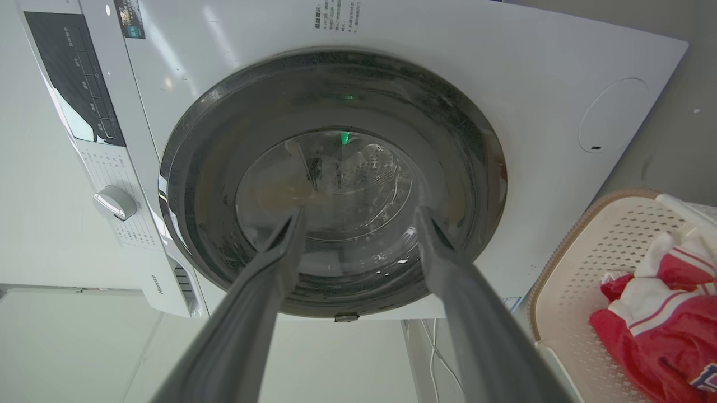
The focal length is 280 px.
deeper object, the spot at (436,86) vs the spot at (310,351) - The spot at (310,351).
farthest of the spot at (98,116) and the spot at (457,39) - The spot at (98,116).
camera depth of the spot at (485,27) - 12.6 in.
the spot at (430,127) distance from viewpoint - 13.4 in.
measured depth of the spot at (599,58) - 13.9 in.
